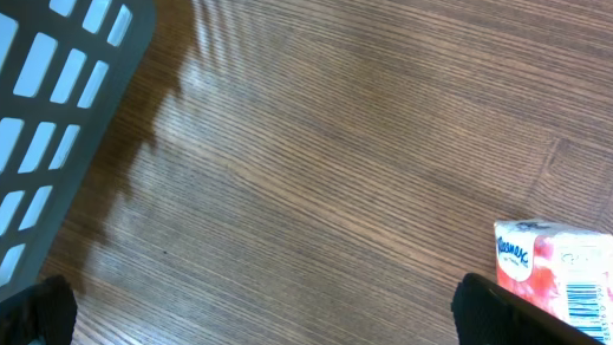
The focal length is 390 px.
In this image, is the small red-and-pink packet less than 35cm from the tips of the fingers?
yes
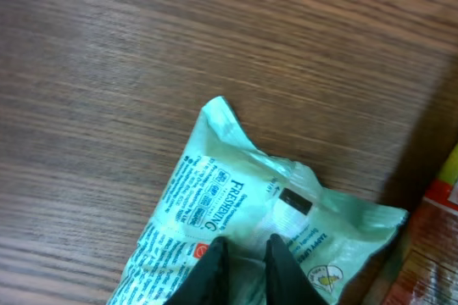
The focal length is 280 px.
In this image, is the pale mint packet less than 3.6cm from the tips of the fingers?
yes
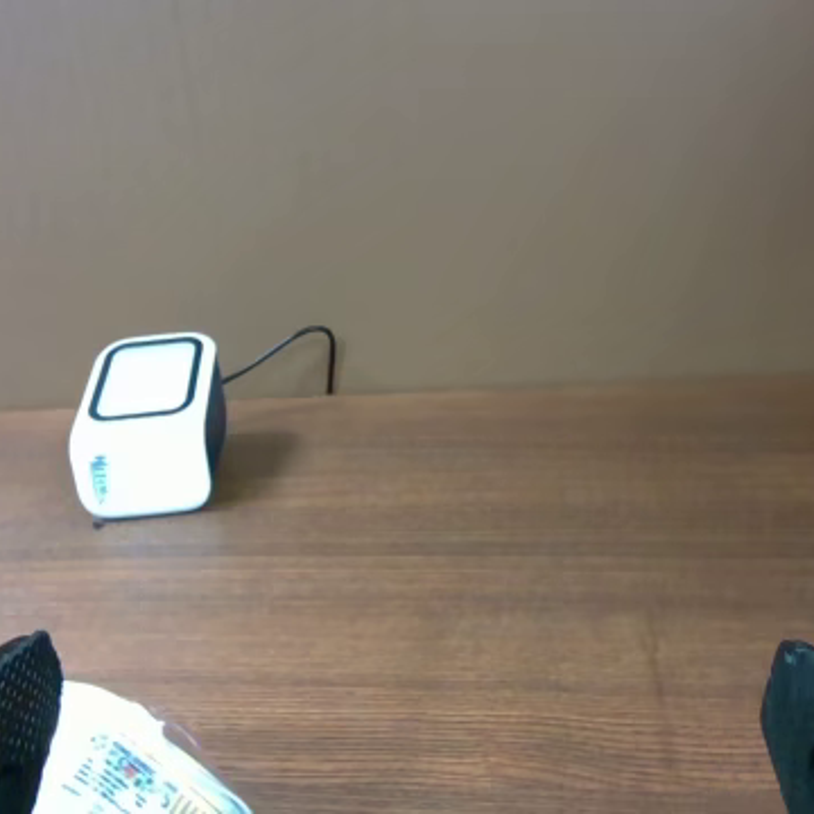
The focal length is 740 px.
In this image, is the white barcode scanner less than 100cm from the tips of the fingers?
yes
